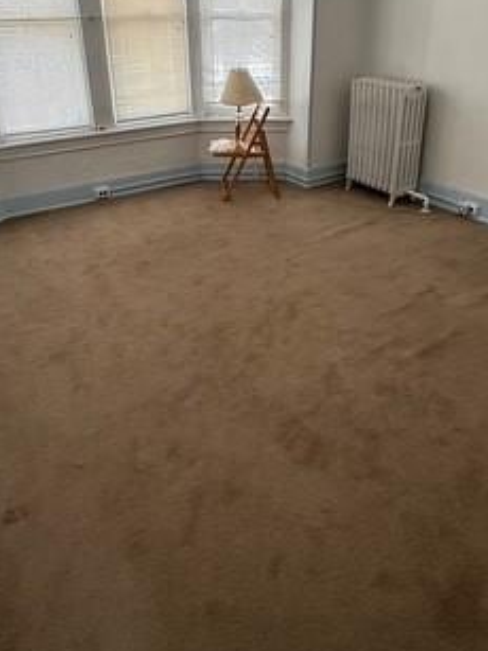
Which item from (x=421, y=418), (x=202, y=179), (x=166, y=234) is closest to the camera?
(x=421, y=418)

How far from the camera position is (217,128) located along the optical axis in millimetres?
4463

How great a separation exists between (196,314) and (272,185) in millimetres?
1885

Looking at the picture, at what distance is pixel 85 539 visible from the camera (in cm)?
175

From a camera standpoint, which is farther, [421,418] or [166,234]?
[166,234]

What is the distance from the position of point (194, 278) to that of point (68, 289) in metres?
0.70

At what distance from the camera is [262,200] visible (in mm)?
4170

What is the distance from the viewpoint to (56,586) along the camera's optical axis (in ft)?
5.35

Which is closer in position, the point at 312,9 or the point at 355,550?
the point at 355,550

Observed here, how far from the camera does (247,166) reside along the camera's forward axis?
15.1 ft

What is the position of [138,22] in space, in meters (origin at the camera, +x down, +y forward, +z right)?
(-2.38, 3.85, -0.82)

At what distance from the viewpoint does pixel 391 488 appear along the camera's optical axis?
1857 mm

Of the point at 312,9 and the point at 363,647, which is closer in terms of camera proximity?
the point at 363,647

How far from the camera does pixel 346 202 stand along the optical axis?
4.08 meters

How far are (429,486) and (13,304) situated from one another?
2.22 m

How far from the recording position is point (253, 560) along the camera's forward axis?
166cm

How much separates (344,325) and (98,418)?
1.22 m

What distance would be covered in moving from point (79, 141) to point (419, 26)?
269 cm

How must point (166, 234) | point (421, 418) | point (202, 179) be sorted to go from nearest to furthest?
point (421, 418)
point (166, 234)
point (202, 179)

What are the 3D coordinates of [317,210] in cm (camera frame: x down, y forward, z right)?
(-90, 394, 55)

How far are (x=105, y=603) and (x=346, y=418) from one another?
101 cm

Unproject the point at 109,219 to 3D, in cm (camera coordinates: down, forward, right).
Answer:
(-82, 392, -100)

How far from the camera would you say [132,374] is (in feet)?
7.84
